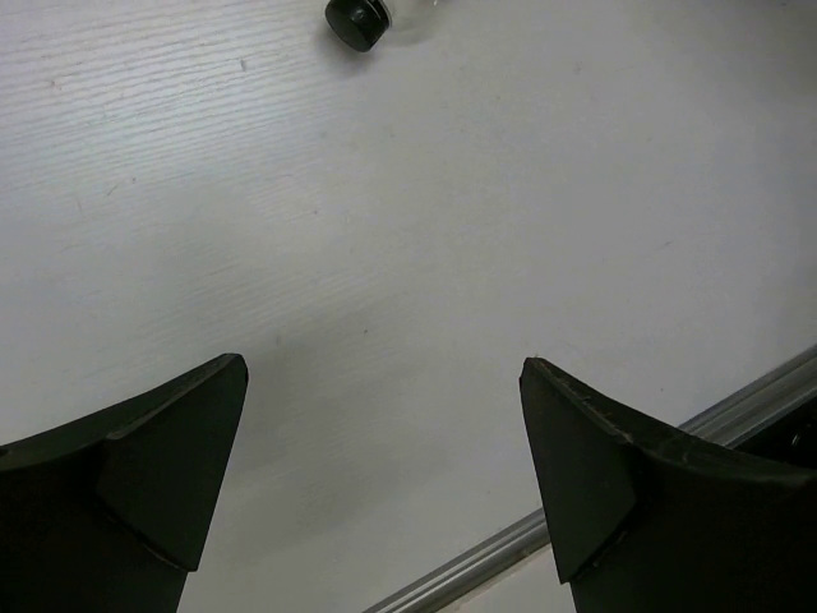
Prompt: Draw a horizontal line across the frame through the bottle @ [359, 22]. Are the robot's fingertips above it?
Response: no

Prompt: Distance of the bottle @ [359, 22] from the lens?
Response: 24.7 cm

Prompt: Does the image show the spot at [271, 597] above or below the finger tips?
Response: below

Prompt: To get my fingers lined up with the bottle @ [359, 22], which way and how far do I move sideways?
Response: left: 1.6 cm

